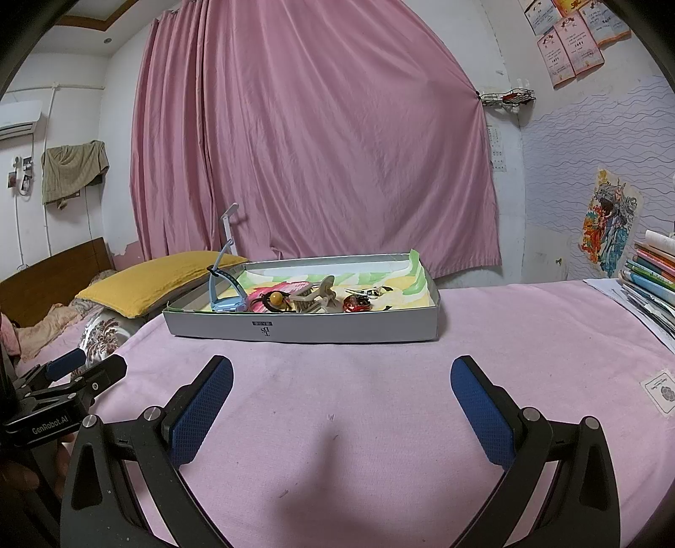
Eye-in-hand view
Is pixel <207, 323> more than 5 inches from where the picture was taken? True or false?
True

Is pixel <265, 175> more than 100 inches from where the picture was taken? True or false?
False

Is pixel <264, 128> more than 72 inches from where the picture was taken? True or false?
False

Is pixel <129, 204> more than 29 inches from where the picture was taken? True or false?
True

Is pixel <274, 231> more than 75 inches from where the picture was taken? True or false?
False

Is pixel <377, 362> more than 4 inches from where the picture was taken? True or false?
True

